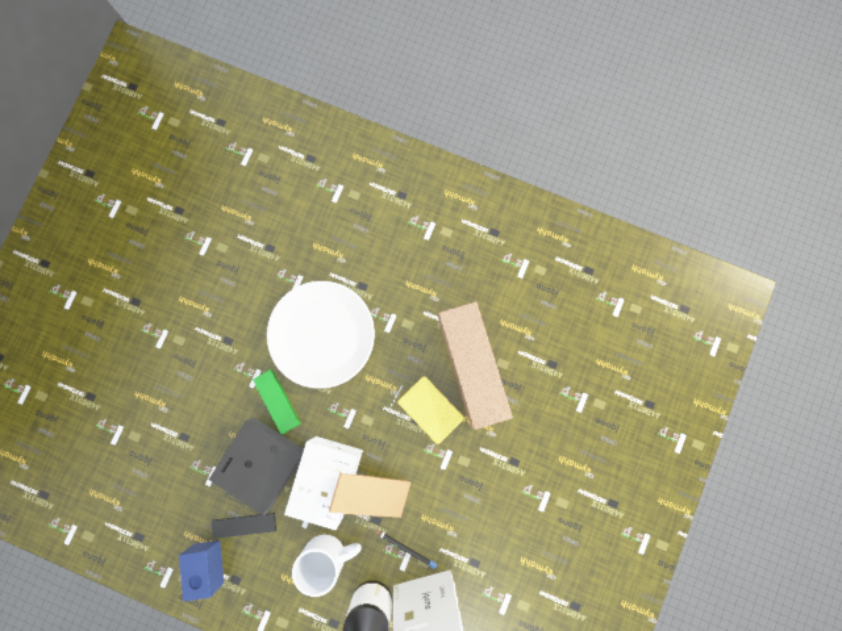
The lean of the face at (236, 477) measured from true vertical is 90 deg.
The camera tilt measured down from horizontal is 84 deg.
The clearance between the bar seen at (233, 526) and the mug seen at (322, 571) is 6 centimeters.
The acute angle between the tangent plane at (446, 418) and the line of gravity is 90 deg.
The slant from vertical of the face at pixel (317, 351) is 90 deg.
